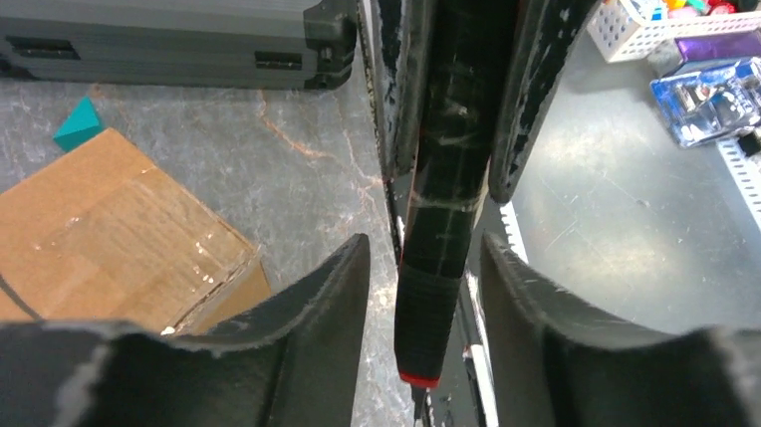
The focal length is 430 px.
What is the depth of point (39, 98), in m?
0.397
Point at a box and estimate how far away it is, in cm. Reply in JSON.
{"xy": [122, 252], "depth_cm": 21.5}
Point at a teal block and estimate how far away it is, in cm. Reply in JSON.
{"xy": [80, 127], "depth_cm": 37.0}
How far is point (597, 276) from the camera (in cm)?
45.6
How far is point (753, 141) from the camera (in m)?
0.588
